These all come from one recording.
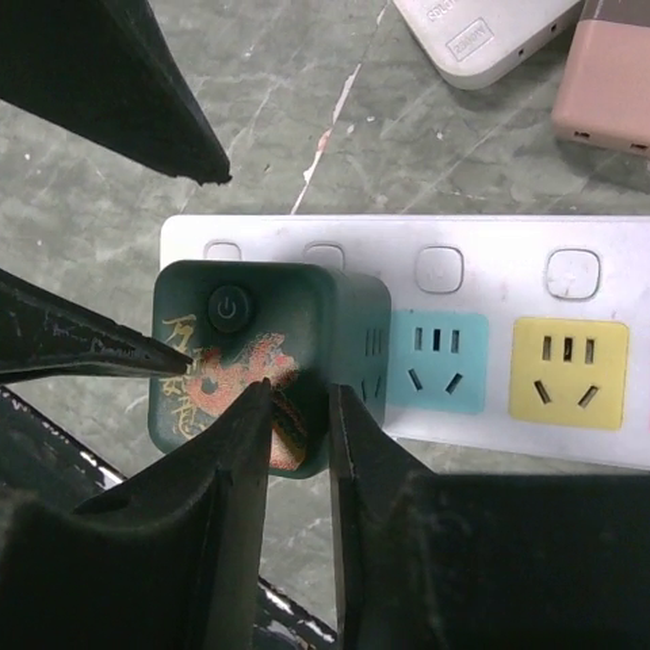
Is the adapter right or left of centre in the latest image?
right
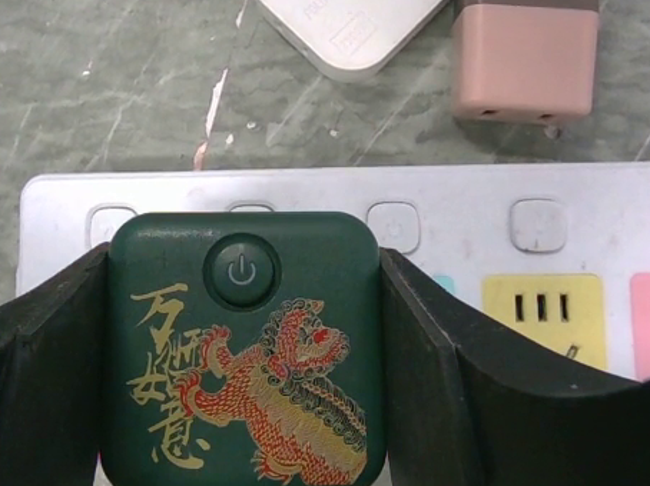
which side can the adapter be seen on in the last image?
right
